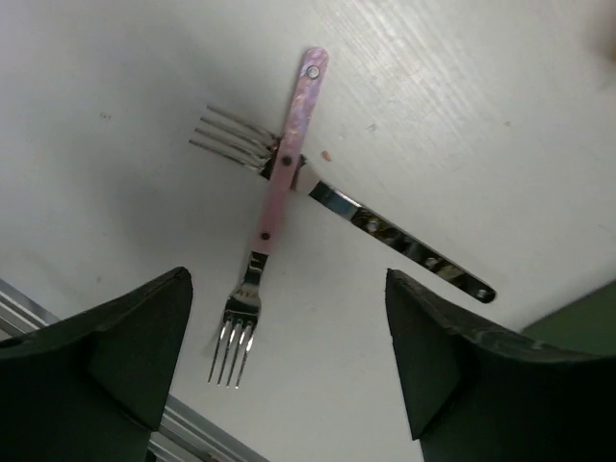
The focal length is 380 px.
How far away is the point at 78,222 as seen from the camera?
226mm

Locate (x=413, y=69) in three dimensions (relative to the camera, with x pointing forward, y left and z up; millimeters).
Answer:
(194, -58, 85)

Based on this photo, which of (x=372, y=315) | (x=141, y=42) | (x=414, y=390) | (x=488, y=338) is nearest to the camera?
(x=488, y=338)

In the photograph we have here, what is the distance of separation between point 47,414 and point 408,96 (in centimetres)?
19.8

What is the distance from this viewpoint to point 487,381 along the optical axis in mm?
66

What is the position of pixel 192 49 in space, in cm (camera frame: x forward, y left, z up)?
(18.7, 5.4, 9.2)

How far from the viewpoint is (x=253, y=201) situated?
0.730 ft

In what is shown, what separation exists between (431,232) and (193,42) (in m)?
0.171

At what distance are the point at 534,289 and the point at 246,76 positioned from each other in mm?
230

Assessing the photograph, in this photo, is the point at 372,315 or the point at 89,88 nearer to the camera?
the point at 89,88

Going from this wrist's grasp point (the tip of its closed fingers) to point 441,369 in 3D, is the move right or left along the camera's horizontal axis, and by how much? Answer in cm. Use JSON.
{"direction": "right", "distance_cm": 3.8}

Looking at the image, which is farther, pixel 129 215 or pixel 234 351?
pixel 234 351

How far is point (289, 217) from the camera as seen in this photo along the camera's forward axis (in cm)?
22.7

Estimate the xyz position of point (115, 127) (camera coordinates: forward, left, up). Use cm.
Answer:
(20.3, 10.0, 5.8)

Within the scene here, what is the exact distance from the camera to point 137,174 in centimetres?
21.4

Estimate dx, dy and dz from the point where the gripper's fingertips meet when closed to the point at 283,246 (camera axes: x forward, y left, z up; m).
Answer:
(0.086, 0.005, 0.009)

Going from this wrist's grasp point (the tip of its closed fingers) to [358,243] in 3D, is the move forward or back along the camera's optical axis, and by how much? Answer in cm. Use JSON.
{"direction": "forward", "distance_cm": 8.7}

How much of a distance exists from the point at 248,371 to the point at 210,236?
4.42 inches

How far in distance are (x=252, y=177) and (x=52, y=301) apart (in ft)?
0.531

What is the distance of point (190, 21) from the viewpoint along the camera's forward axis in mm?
182

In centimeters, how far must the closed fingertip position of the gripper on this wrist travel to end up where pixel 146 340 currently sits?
6.0

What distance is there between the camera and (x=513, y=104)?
7.98 inches

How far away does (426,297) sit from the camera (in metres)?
0.109

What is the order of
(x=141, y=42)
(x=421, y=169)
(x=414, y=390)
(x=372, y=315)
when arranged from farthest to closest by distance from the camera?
(x=372, y=315), (x=421, y=169), (x=141, y=42), (x=414, y=390)

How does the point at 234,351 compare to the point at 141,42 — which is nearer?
the point at 141,42

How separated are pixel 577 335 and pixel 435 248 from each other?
11.0 cm

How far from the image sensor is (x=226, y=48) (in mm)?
188
